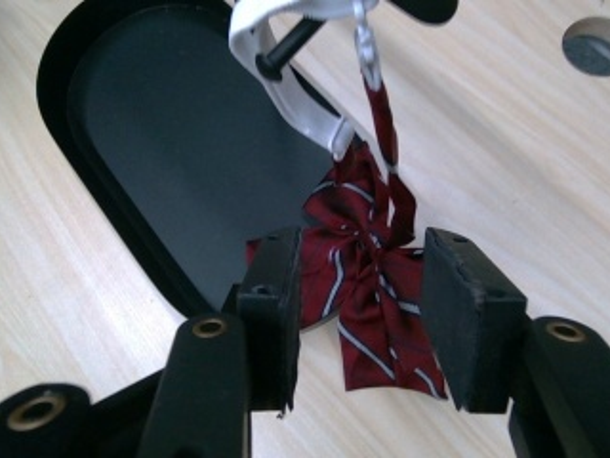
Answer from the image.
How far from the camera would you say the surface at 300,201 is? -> 28.0 cm.
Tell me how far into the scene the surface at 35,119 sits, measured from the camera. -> 33.4 cm.
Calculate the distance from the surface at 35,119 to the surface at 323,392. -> 30.2 cm.
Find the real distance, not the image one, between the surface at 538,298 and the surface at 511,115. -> 12.4 cm.
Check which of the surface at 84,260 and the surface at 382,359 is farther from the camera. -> The surface at 84,260.
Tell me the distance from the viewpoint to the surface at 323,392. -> 24.9 cm.
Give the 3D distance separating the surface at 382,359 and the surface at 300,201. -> 11.4 cm.
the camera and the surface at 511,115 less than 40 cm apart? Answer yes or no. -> Yes.
